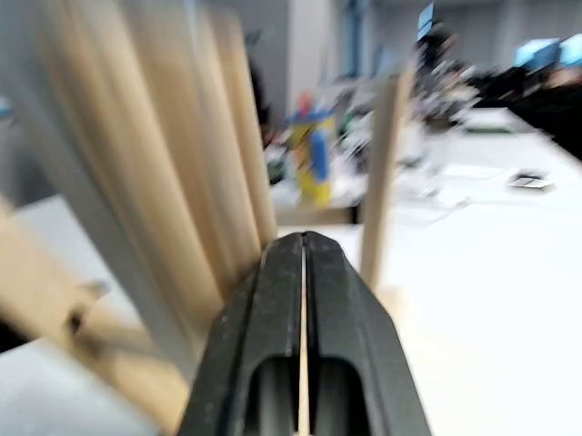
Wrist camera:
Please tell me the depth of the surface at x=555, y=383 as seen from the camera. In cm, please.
24.2 cm from the camera.

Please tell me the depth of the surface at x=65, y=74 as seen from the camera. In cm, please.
6.2 cm from the camera.

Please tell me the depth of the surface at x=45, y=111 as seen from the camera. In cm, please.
6.6 cm from the camera.

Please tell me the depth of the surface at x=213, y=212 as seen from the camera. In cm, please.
8.0 cm from the camera.

